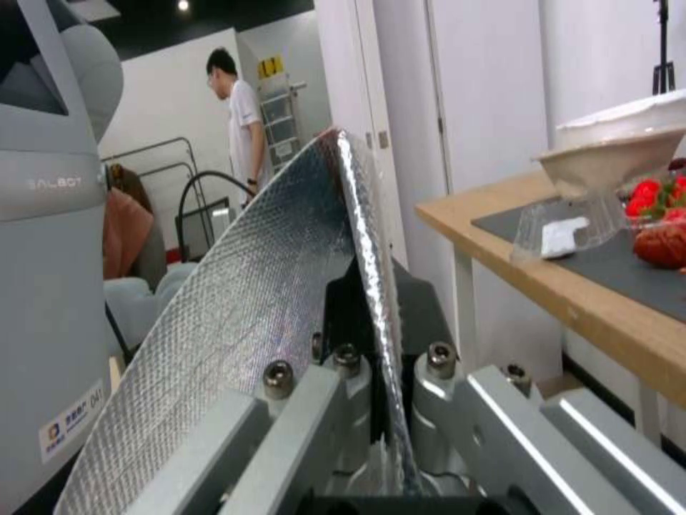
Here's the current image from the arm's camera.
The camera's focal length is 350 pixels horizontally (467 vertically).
- I want to know how far the surface at x=343, y=303 is from the camera. Report lengths in cm. Leave out the unit.
= 12
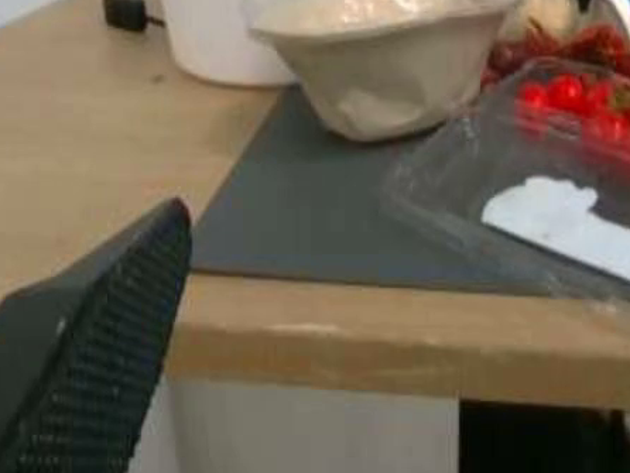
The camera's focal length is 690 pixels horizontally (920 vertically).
- I want to know how far the surface at x=84, y=64 is from the camera. Report lengths in cm. Leave out the unit.
= 64
